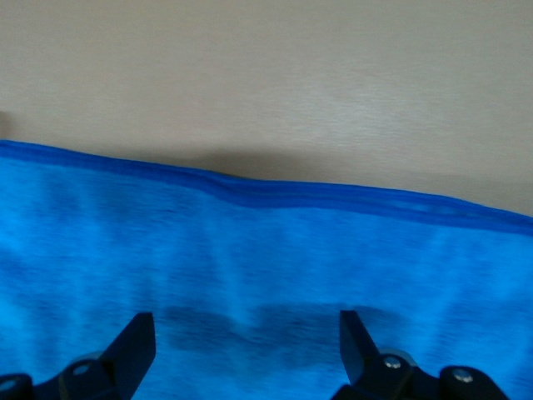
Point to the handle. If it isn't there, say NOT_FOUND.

NOT_FOUND

